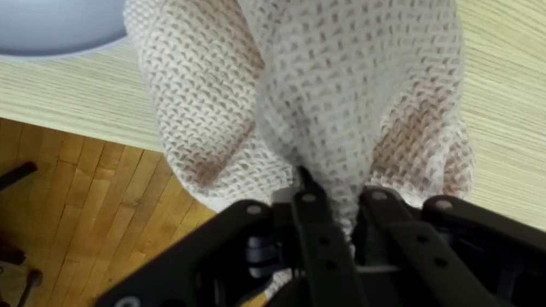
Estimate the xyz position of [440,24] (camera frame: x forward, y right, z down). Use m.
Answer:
(0.143, 0.060, -0.046)

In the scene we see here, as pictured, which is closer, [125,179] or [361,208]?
[361,208]

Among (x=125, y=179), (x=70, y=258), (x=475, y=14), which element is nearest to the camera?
(x=475, y=14)

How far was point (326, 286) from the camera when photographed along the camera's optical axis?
0.083m

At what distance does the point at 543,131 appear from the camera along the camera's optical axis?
350 millimetres

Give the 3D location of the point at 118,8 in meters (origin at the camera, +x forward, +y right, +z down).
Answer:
(0.222, -0.090, -0.085)

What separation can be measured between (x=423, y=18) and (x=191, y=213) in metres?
1.388

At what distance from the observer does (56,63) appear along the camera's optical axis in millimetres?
250

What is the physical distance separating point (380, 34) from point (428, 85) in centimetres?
3.3

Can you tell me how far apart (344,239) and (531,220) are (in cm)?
42.7

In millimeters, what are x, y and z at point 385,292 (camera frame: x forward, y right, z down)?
(91, 25, 31)

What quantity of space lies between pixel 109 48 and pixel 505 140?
0.329m

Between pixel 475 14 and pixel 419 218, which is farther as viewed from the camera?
pixel 475 14

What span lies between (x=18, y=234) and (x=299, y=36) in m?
1.637

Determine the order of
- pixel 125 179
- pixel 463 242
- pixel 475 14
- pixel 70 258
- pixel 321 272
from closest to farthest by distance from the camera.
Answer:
pixel 321 272, pixel 463 242, pixel 475 14, pixel 125 179, pixel 70 258

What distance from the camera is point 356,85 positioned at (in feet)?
0.443

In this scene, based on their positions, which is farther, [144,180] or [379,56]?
[144,180]

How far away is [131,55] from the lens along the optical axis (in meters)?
0.253

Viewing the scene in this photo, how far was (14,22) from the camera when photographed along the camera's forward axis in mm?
219

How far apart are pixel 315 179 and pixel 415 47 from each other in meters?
0.060

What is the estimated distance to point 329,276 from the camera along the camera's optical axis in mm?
86

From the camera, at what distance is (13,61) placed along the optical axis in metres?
0.245

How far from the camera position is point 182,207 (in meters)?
1.426
